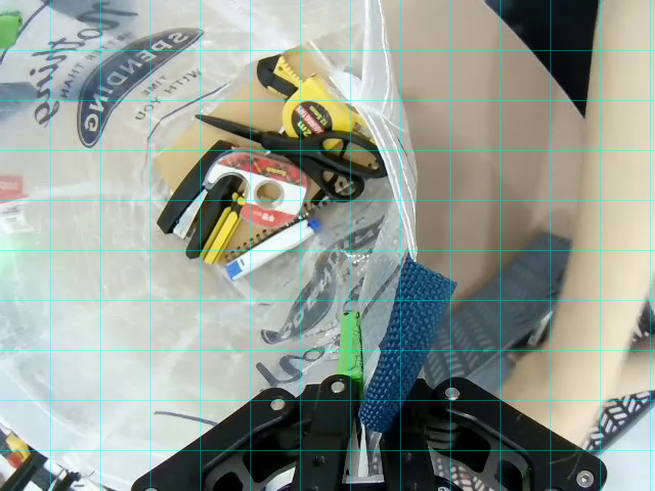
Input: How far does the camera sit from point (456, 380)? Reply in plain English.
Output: Its depth is about 10.3cm.
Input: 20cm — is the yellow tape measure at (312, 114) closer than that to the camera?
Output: nope
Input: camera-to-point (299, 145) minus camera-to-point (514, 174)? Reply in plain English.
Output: Estimated -5.3cm.
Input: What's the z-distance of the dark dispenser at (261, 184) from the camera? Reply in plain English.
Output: Depth: 31.0cm.
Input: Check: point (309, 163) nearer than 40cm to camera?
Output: yep
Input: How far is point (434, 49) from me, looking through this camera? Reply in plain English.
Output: Roughly 32.1cm from the viewpoint.
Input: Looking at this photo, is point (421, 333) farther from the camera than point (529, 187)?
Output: nope
